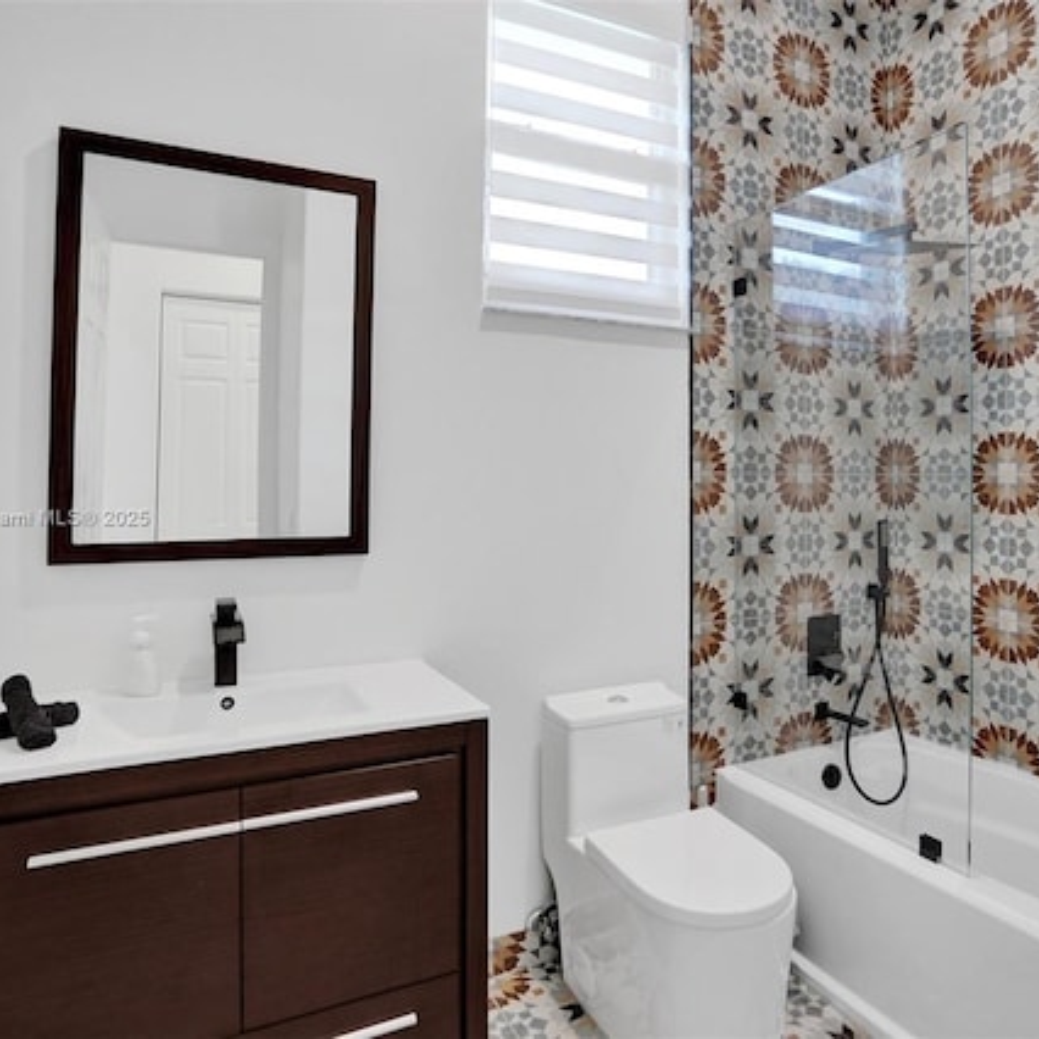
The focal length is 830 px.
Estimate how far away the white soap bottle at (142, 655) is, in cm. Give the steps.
Endpoints: (142, 614), (142, 696)
True size ≈ 16.6 cm
Size in the image = 696 − 614 = 82 px
Distance from the camera = focal length × true size ÷ size in the image = 830 × 16.6 ÷ 82 = 168.0 cm
